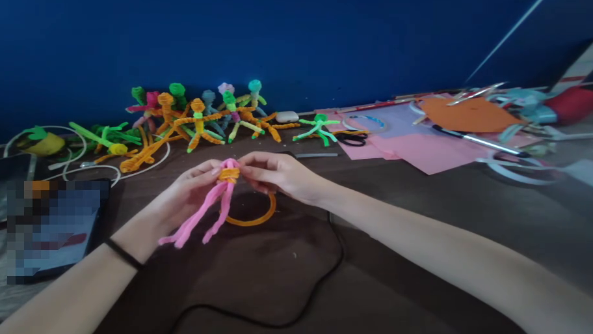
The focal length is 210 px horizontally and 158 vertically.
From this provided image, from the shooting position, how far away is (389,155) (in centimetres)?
43.0

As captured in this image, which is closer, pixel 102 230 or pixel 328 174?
pixel 102 230

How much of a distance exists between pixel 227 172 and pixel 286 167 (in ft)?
0.229

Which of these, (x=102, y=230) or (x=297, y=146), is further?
(x=297, y=146)

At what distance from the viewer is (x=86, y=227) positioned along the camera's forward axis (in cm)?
23.1

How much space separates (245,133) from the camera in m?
0.426

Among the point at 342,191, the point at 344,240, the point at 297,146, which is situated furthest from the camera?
the point at 297,146

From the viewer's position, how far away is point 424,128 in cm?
50.4

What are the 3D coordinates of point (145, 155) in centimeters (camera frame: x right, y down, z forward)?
(-26.9, -2.4, 32.3)

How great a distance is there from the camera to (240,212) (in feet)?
0.926

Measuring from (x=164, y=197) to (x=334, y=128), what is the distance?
391mm

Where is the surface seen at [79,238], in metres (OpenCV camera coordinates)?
(-0.270, 0.122, 0.222)

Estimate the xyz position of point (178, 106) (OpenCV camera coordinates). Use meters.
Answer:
(-0.235, -0.160, 0.364)

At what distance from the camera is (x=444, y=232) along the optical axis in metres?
0.262

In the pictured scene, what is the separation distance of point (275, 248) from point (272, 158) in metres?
0.146

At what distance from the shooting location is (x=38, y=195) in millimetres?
238

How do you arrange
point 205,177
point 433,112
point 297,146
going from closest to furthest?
1. point 205,177
2. point 297,146
3. point 433,112

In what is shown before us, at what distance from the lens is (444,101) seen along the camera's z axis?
1.826 feet

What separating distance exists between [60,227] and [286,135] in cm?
40.9

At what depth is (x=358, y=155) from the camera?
0.422 metres

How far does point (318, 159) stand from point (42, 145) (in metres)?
0.513

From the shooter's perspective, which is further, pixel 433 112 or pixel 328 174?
pixel 433 112

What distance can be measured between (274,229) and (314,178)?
11.0 cm
